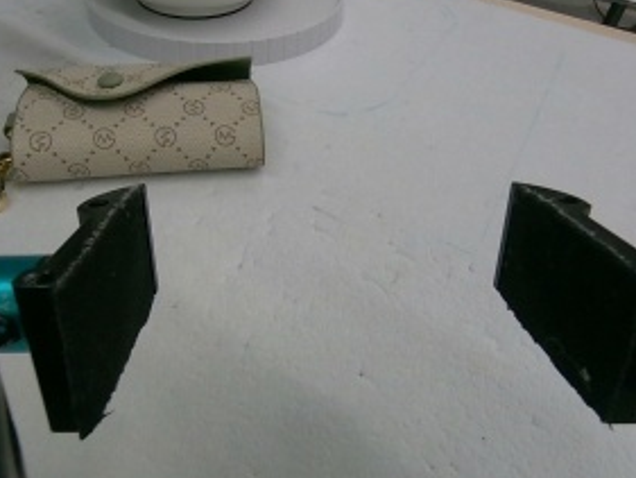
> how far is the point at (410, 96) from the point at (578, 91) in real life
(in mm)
100 millimetres.
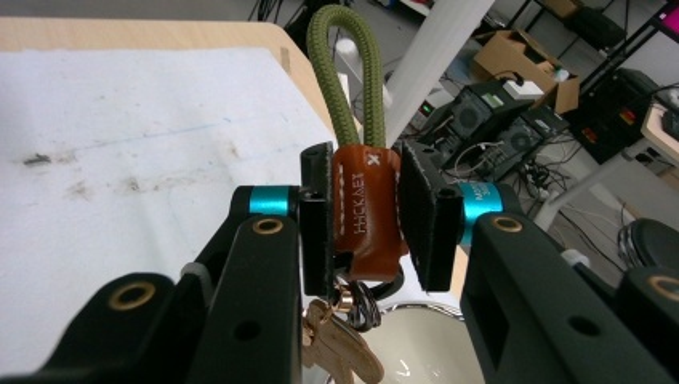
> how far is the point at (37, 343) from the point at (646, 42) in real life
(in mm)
3117 millimetres.
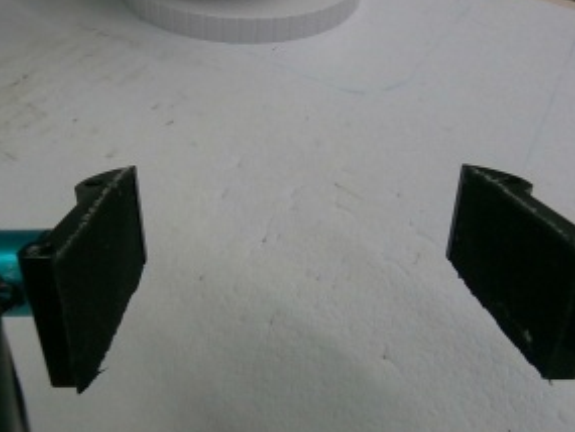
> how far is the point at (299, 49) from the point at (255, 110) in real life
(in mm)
65 millimetres.
